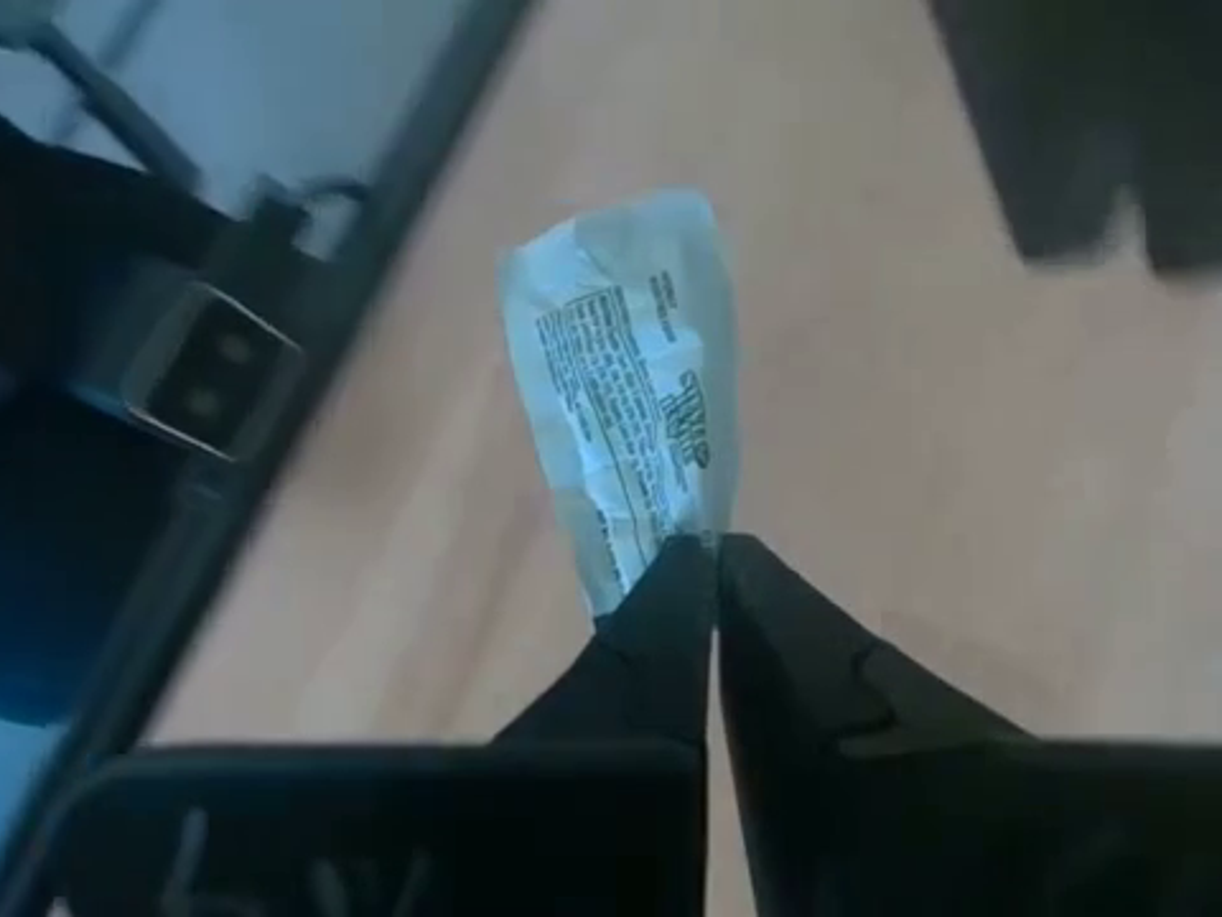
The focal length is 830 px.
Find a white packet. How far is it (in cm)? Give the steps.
Pixel: (612, 289)
Opposite edges: (534, 431), (734, 373)
Apparent size = sqrt((734 - 534)**2 + (431 - 373)**2) = 208 px
Real size ~ 2.8 cm
Distance = focal length * real size / apparent size = 830 * 2.8 / 208 = 11.2 cm
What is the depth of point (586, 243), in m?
0.11
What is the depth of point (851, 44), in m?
0.26
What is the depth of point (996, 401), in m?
0.21
